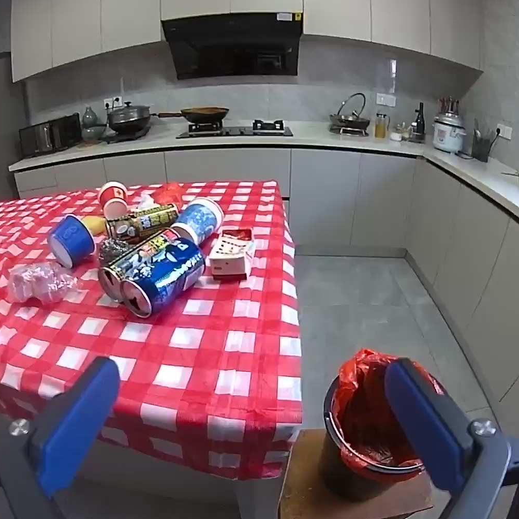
The longest measurement of the blue can @ x=153, y=284 is around 11.9 cm.
The depth of the small red-and-white cup is 62.4 cm.
In reality, the blue can @ x=153, y=284 is 5.6 cm wide.
